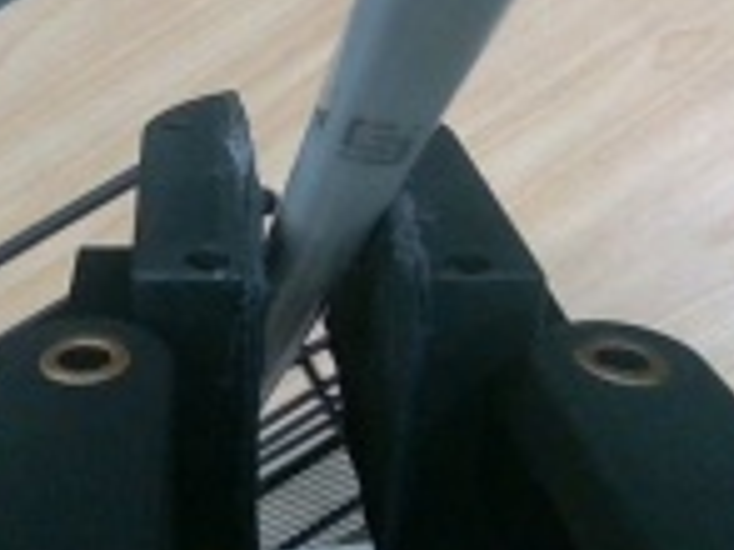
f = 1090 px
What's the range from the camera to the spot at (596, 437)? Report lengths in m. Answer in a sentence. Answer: From the lens, the spot at (596, 437) is about 0.069 meters away.
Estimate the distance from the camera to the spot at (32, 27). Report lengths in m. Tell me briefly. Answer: The camera depth at the spot at (32, 27) is 0.414 meters.
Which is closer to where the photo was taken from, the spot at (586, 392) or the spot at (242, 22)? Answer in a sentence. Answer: In the depth comparison of the spot at (586, 392) and the spot at (242, 22), the closer one is the spot at (586, 392).
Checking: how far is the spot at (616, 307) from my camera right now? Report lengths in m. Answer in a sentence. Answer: The range from the camera to the spot at (616, 307) is 0.304 meters.
